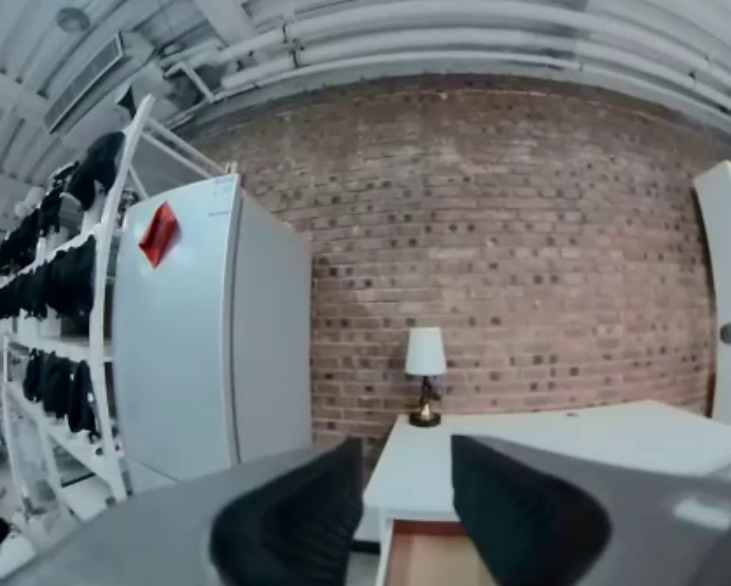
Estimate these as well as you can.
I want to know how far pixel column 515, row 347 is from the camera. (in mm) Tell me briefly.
From where the picture was taken, pixel column 515, row 347 is about 992 millimeters away.

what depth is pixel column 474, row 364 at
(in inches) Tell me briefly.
Along the camera's viewing axis, pixel column 474, row 364 is 40.3 inches out.

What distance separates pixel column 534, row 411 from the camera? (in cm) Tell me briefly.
The camera sees pixel column 534, row 411 at a depth of 93.3 centimeters.

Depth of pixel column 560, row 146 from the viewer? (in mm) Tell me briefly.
In camera coordinates, pixel column 560, row 146 has a depth of 1032 millimeters.

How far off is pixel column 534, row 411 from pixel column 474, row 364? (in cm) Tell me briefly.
The real-world distance between pixel column 474, row 364 and pixel column 534, row 411 is approximately 34.8 centimeters.

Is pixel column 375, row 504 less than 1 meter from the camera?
yes

